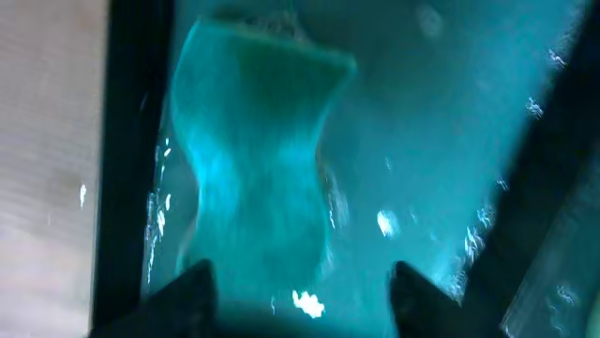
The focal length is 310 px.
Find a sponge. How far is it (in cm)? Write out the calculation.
Location: (258, 169)
Endpoints: (229, 299), (269, 34)
Span in pixels = sqrt((269 - 229)^2 + (299 - 34)^2) = 268 px
Real span: about 11.7 cm
Distance from the camera = focal length * real span / span in pixels = 310 * 11.7 / 268 = 13.5 cm
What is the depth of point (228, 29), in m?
0.113
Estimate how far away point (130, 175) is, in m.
0.146
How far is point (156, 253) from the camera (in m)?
0.166
